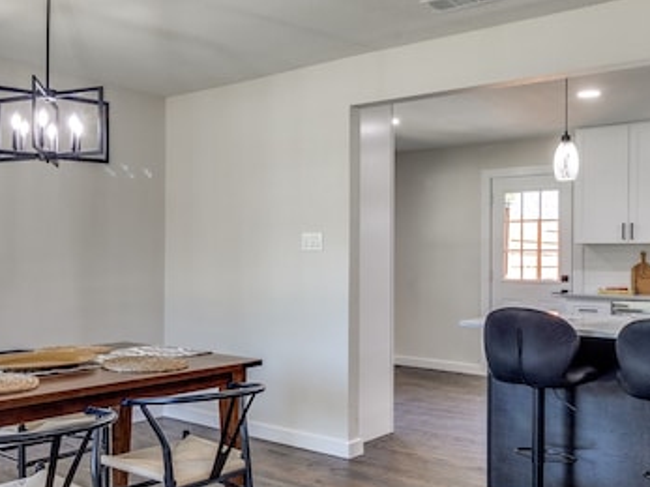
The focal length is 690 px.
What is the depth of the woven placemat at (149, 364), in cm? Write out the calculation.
Opposite edges: (100, 365), (187, 365)
Actual span ≈ 34.9 cm
Span in pixels = 187 − 100 = 87 px
Depth = focal length × actual span ÷ span in pixels = 690 × 34.9 ÷ 87 = 276.8 cm
